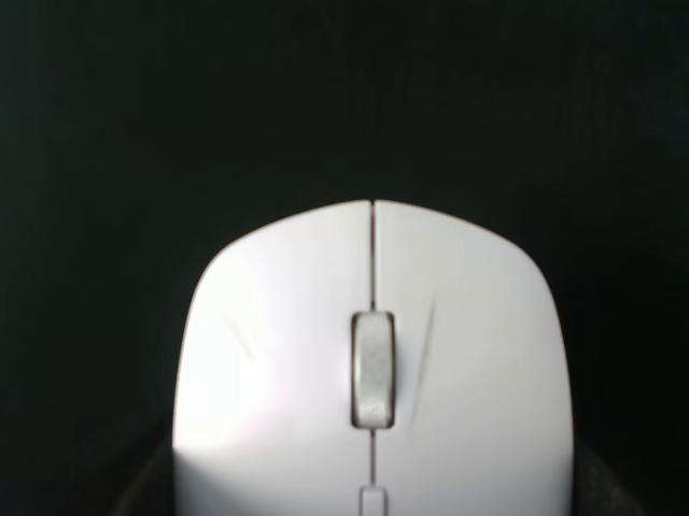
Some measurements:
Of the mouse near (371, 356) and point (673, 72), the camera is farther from point (673, 72).
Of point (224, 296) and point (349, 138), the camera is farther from point (349, 138).
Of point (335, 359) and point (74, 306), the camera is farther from point (74, 306).
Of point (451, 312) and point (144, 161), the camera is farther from point (144, 161).
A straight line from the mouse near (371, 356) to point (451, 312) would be 1.3 cm long.
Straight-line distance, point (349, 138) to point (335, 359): 6.9 cm.
